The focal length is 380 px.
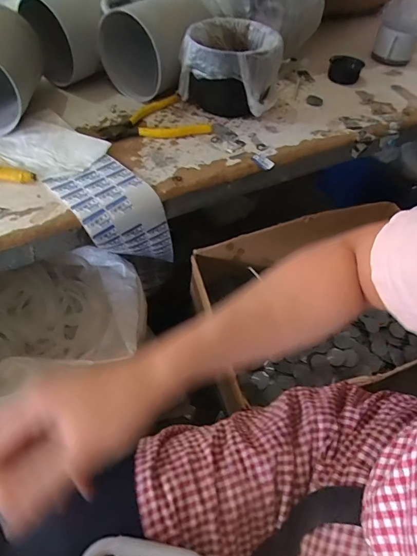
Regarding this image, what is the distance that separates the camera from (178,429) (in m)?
0.46

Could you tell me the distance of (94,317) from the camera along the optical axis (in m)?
0.66

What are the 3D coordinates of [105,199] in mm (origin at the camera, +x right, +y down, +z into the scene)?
(-135, -102, 496)

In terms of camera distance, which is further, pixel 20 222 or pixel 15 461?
pixel 20 222

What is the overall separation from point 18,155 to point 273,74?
41.5 cm

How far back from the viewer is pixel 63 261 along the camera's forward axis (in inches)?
26.63

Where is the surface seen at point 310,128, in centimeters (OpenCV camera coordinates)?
(17.4, -25.5, 64.7)

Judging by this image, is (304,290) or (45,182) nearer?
(304,290)

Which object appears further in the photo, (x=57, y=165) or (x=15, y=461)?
(x=57, y=165)

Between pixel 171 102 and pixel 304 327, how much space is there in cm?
51.2

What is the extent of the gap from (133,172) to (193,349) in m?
0.33

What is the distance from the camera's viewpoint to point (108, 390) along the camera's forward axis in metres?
0.28

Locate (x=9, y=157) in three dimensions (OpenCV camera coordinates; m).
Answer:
(-0.286, -0.173, 0.545)

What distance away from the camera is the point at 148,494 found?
0.35 metres

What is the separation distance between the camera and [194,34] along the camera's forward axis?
2.010 feet

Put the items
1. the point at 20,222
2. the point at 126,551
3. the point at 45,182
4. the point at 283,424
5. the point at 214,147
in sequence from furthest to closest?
the point at 214,147
the point at 45,182
the point at 20,222
the point at 283,424
the point at 126,551

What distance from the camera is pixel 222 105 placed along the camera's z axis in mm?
661

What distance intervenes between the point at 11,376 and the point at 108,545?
30.4 centimetres

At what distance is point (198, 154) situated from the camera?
57.9cm

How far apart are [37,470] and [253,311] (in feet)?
0.63

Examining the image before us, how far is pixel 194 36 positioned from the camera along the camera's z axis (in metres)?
0.61

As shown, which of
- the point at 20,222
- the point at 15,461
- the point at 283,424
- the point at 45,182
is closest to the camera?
the point at 15,461

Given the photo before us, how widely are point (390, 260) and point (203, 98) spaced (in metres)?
0.50
